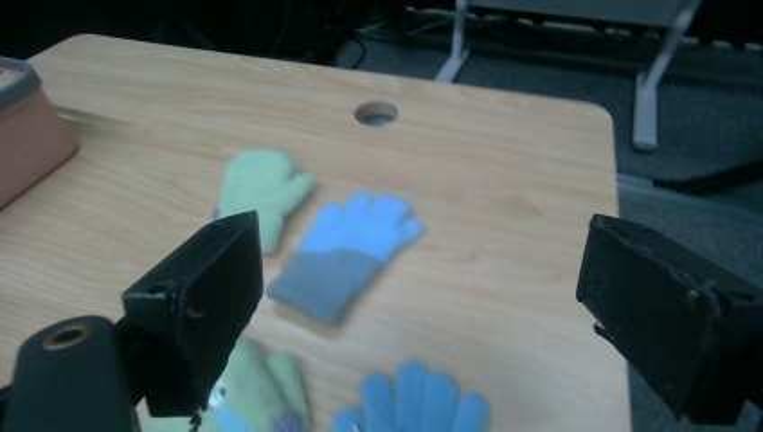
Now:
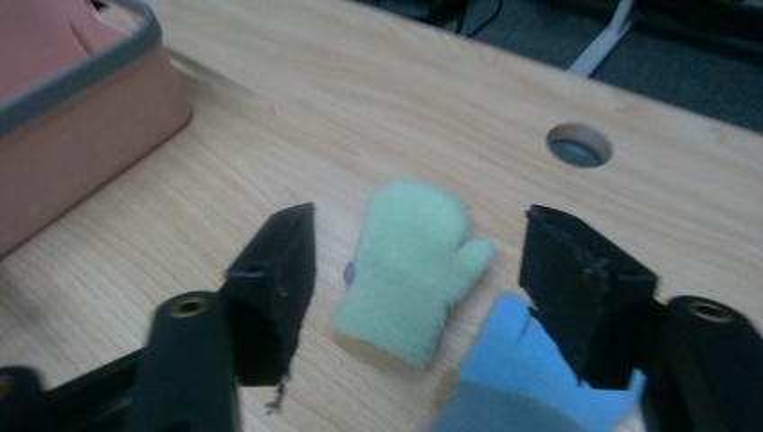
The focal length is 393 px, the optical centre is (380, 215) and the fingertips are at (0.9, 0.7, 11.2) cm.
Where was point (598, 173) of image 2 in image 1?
[390, 127]
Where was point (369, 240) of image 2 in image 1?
[226, 191]
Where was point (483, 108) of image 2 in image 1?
[310, 103]
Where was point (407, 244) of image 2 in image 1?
[252, 185]
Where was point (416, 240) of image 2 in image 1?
[258, 182]
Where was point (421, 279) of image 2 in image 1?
[263, 203]
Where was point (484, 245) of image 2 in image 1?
[306, 176]
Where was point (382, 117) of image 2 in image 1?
[236, 122]
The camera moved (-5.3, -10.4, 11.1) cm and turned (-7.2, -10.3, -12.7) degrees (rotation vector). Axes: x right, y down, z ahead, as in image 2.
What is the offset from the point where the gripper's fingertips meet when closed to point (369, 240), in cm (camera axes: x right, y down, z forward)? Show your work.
Match in image 1: (226, 191)
Lens distortion: small
Without the rotation = (226, 191) rotated by (7.2, 10.3, 12.7) degrees = (314, 119)
Disparity in y = 119 - 240 = -121 px
Pixels from centre = 119 - 215 = -96 px
Depth = (focal length × move down - pixels from centre × move ahead) / disparity = (393 × (-10.4) - (-96) × 11.1) / (-121) = (-4087.2 - (-1065.6)) / (-121) = -3021.6 / (-121) = 25.0 cm
Right of the camera = (x - centre x) × depth / focal length = (369 - 380) × 25.0 / 393 = -0.7 cm
Down from the camera = (y - centre y) × depth / focal length = (240 - 215) × 25.0 / 393 = 1.6 cm
Offset = (right, down, depth) - fingertips = (-0.7, 1.6, 25.0) - (0.9, 0.7, 11.2) = (-1.6, 0.9, 13.8) cm
Between the fingers? no
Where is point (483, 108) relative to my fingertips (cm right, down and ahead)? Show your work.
Match in image 1: (310, 103)
Lens distortion: small
Without the rotation = (310, 103) rotated by (7.2, 10.3, 12.7) degrees = (412, 44)
Disparity in x = 412 - 483 = -71 px
Pixels from centre = 412 - 380 = 32 px
Depth = (focal length × move right - pixels from centre × move ahead) / disparity = (393 × (-5.3) - 32 × 11.1) / (-71) = (-2082.9 - 355.2) / (-71) = -2438.1 / (-71) = 34.3 cm
Right of the camera = (x - centre x) × depth / focal length = (483 - 380) × 34.3 / 393 = 9.0 cm
Down from the camera = (y - centre y) × depth / focal length = (108 - 215) × 34.3 / 393 = -9.3 cm
Offset = (right, down, depth) - fingertips = (9.0, -9.3, 34.3) - (0.9, 0.7, 11.2) = (8.1, -10.0, 23.1) cm
Between the fingers? no
